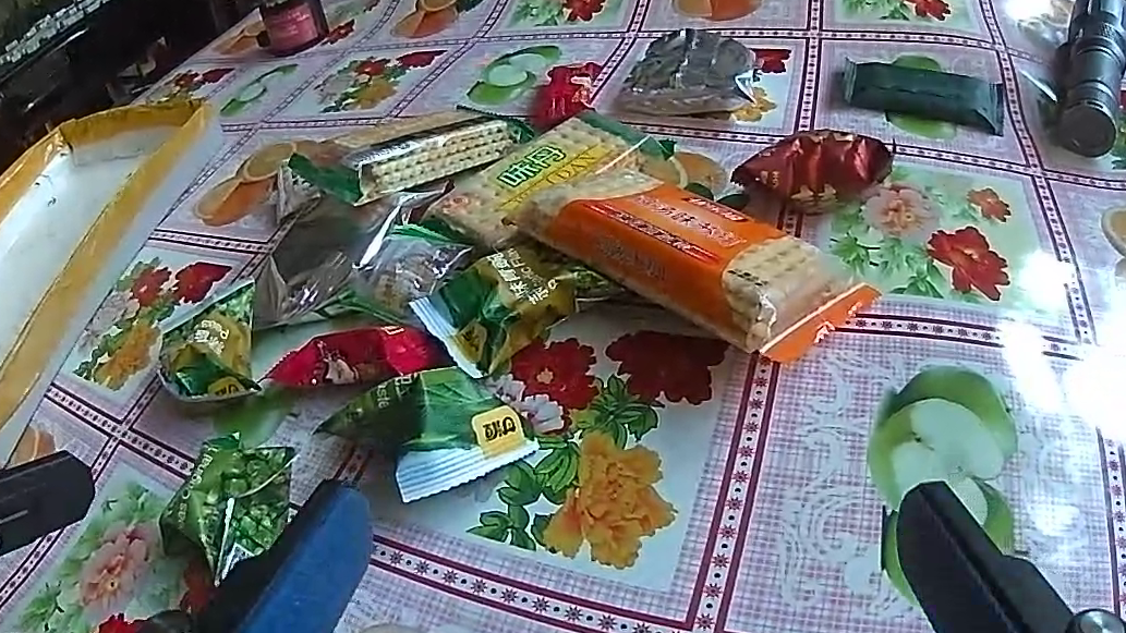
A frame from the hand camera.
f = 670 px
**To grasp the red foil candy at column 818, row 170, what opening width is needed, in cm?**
3.2 centimetres

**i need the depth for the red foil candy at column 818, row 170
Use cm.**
25.2 centimetres

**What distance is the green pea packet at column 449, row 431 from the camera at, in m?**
0.182 metres

